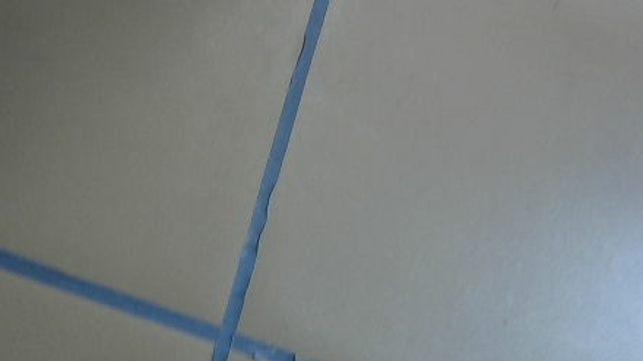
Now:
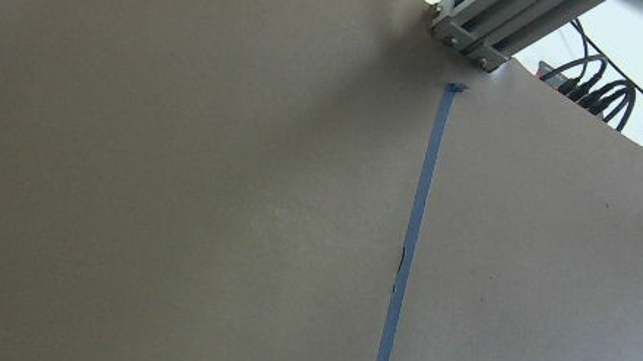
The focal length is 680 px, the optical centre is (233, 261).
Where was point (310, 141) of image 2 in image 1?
out of view
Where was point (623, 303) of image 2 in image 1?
[567, 118]
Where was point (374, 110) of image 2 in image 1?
out of view
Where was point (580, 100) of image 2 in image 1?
out of view
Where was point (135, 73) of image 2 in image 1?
out of view
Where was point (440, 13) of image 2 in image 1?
out of view
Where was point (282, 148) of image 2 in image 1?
out of view
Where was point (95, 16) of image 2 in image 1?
out of view
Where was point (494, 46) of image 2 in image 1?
out of view
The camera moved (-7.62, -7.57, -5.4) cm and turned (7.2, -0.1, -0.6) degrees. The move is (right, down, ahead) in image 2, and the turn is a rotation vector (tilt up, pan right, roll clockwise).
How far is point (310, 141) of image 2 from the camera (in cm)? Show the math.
Match in image 1: out of view, so can't triangulate
Depth by eye ≈ 47.7 cm
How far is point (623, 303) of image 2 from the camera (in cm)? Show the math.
Match in image 1: (567, 118)
Lens distortion: small
Corrected for the turn = (567, 118) rotated by (-7.2, 0.1, 0.6) degrees = (564, 209)
Disparity in y = 209 - 303 = -94 px
Pixels from centre = 209 - 261 = -52 px
Depth = (focal length · move down - pixels from centre · move ahead) / disparity = (680 · (-7.57) - (-52) · (-5.4)) / (-94) = (-5147.6 - 280.8) / (-94) = -5428.4 / (-94) = 57.7 cm
